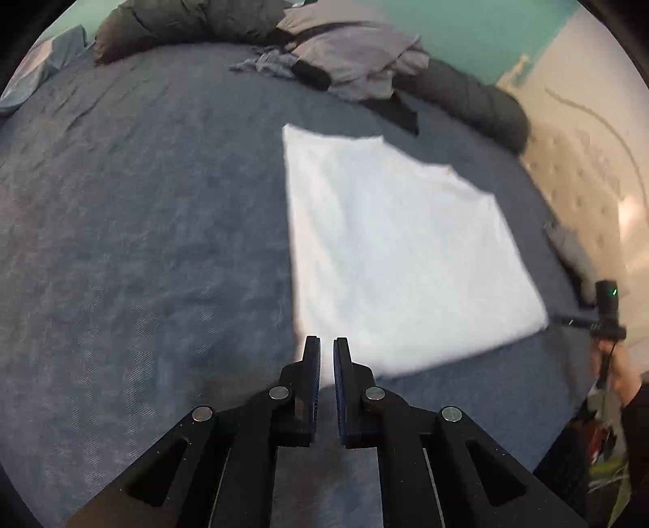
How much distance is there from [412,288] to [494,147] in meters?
0.992

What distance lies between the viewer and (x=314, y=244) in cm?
22.9

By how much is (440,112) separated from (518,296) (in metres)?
0.742

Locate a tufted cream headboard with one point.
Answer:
(584, 182)

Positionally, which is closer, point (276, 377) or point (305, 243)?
point (276, 377)

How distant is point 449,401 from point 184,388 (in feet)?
0.793

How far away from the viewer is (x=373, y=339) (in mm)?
211

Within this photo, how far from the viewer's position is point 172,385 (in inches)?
5.36

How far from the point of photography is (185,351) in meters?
0.151

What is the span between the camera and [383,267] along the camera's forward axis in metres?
0.247

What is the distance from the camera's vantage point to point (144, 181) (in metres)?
0.190

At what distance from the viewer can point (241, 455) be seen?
0.049 m

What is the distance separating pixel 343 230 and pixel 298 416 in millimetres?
199

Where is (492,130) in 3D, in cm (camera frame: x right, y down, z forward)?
(73.0, -63.2, 76.1)

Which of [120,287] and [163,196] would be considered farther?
[163,196]

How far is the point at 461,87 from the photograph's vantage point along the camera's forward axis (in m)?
0.654

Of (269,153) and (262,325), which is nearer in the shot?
(262,325)

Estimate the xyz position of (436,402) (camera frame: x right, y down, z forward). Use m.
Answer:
(0.110, 0.124, 0.206)

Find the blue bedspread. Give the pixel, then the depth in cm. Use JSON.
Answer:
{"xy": [142, 227], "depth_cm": 17.2}

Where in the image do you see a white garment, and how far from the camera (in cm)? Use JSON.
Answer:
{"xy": [401, 252], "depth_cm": 26.7}
